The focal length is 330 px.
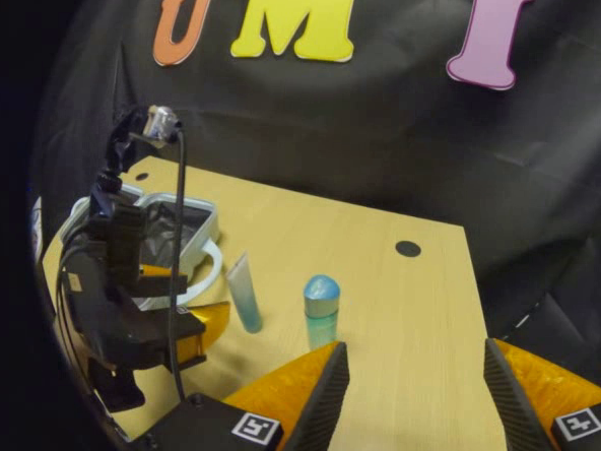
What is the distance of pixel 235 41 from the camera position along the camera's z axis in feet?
2.363

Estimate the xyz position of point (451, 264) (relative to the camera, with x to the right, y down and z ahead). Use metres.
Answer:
(0.298, 0.094, 0.583)

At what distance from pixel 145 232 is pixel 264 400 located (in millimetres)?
619

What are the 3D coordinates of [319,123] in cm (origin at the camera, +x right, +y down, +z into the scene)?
(3.5, -28.1, 74.8)

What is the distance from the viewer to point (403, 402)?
1.081 feet

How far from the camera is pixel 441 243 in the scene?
654 mm

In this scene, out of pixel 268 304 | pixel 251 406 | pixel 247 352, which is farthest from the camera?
pixel 268 304

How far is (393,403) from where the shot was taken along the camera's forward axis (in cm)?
32.9

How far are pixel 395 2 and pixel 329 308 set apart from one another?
706 mm

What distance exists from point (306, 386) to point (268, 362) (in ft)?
1.052

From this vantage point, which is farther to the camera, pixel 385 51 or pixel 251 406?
pixel 385 51

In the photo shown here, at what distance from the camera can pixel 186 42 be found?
76.8cm

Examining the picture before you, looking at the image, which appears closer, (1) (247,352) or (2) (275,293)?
(1) (247,352)

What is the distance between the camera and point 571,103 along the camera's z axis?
49.1 cm

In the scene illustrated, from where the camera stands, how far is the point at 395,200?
78.3cm

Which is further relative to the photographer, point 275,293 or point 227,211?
point 227,211

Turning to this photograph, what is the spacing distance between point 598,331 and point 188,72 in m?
1.461

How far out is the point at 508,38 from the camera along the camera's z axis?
1.531 ft

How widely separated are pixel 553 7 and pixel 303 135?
2.424 ft

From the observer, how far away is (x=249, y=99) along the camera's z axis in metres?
0.786

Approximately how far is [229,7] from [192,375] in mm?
934

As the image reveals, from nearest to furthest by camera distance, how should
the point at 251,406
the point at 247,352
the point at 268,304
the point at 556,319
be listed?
the point at 251,406 < the point at 247,352 < the point at 268,304 < the point at 556,319

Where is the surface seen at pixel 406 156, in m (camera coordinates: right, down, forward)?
(0.249, -0.187, 0.712)
